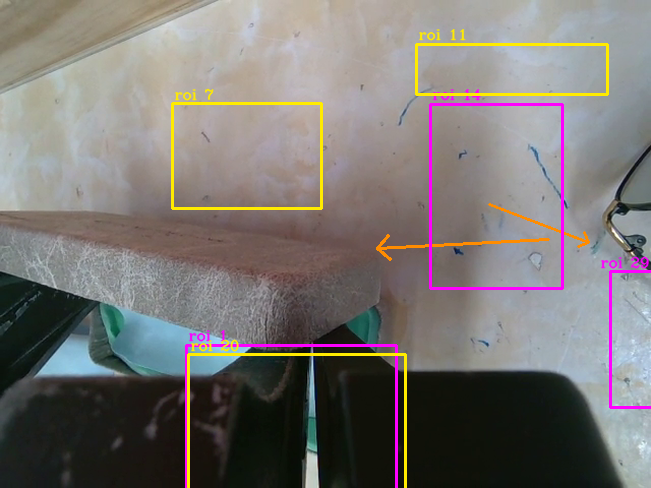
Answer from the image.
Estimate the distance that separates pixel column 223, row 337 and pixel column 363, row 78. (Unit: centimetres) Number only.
11.9
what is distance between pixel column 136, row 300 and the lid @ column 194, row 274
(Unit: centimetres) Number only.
2.1
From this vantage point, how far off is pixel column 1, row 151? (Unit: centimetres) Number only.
28.2
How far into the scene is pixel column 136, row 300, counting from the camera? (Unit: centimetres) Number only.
10.4
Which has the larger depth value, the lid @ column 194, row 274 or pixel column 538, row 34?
pixel column 538, row 34
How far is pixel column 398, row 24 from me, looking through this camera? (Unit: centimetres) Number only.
15.4
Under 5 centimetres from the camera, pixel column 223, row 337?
No
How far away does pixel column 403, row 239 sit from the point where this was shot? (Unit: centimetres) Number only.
15.6
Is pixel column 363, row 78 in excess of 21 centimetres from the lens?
No
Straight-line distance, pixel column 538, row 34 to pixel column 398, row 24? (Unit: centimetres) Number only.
5.0
